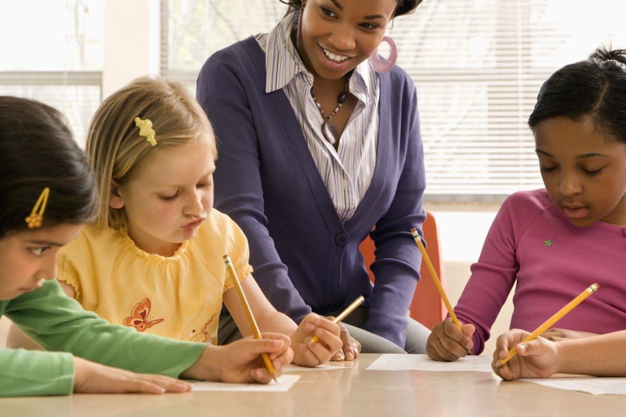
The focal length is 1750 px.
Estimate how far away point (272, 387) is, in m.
1.786
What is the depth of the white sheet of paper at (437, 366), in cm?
195.4
